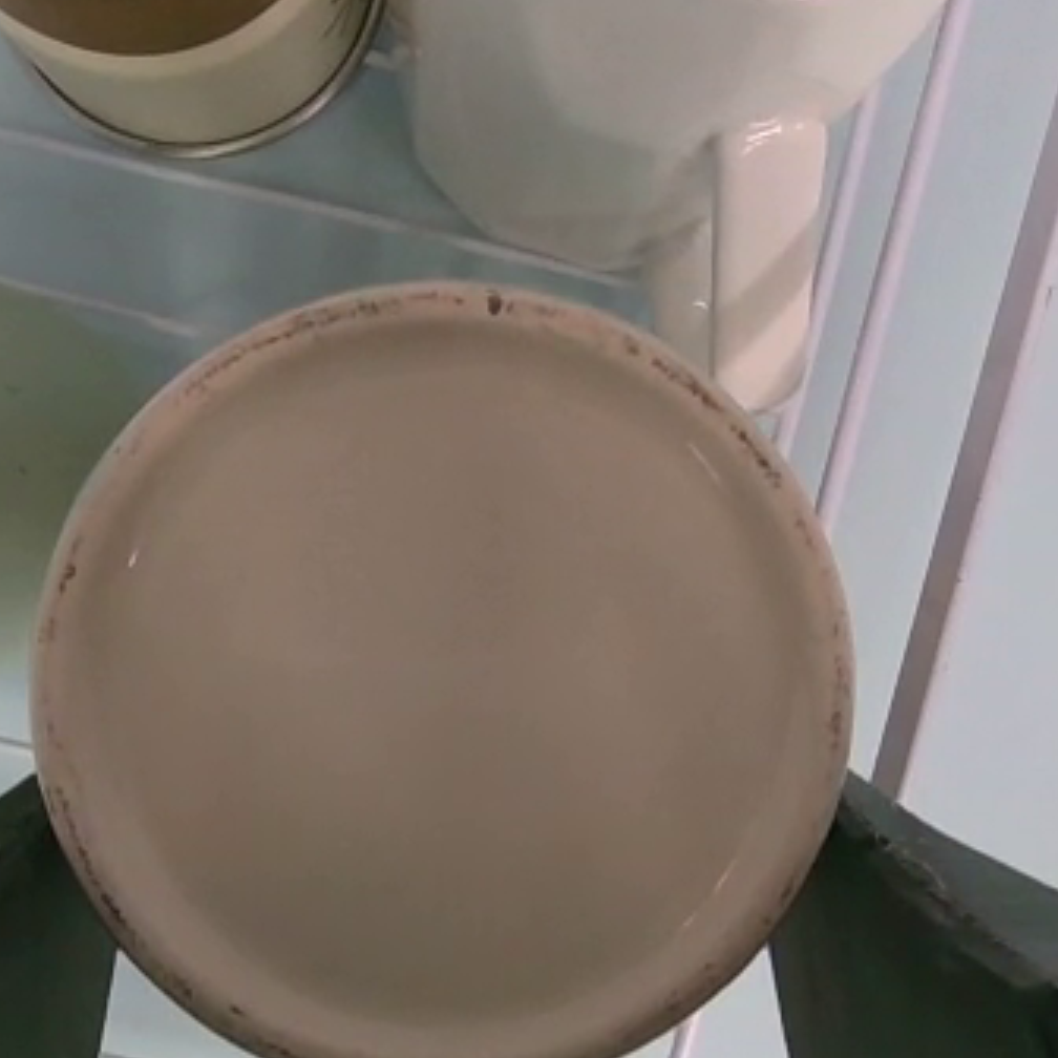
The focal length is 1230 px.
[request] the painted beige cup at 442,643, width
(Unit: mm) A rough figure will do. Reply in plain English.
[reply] A grasp on the painted beige cup at 442,643 requires a jaw opening of about 72 mm.
